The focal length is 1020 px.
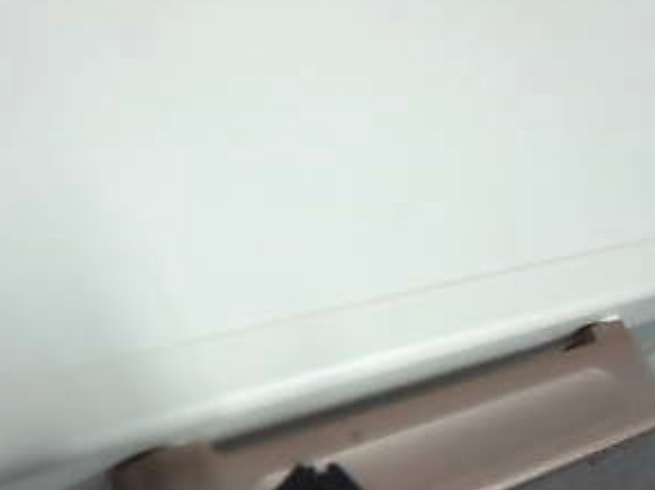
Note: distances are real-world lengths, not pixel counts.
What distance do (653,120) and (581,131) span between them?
0.101 feet

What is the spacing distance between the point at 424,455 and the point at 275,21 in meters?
0.098

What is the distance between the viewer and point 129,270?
16.8 cm

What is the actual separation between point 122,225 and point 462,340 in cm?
7.0

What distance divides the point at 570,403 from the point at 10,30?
0.449ft

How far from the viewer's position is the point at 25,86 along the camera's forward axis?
7.07 inches

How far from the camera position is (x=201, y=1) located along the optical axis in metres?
0.215

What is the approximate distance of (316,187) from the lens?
20.0cm

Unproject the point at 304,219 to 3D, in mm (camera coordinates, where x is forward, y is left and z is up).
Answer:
(194, 4, 5)

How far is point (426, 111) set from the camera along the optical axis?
0.758 ft

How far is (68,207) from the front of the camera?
0.169 m

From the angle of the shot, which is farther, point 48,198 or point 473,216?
point 473,216

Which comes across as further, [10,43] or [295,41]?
[295,41]

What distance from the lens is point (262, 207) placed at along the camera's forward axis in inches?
7.50

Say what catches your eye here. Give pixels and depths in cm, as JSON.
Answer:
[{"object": "beige handle", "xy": [435, 437], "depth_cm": 20.0}]

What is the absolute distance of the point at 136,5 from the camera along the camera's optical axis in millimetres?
205

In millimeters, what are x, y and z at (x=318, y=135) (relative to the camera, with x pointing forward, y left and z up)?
(209, 2, 22)

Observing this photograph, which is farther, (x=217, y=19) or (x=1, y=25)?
(x=217, y=19)
